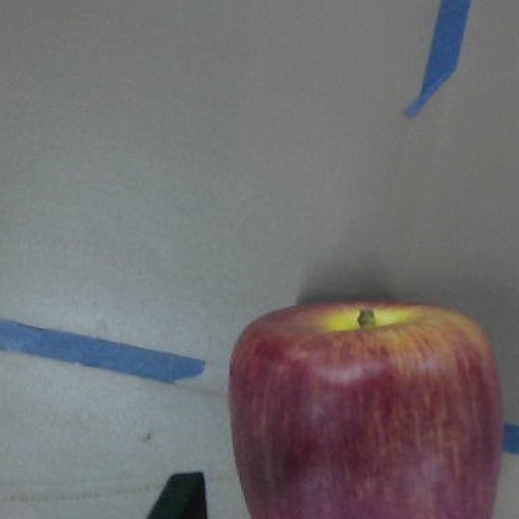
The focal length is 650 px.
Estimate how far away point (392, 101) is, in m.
0.216
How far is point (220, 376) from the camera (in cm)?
21.9
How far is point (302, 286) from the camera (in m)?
0.218
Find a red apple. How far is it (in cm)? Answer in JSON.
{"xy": [366, 422], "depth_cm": 14.5}
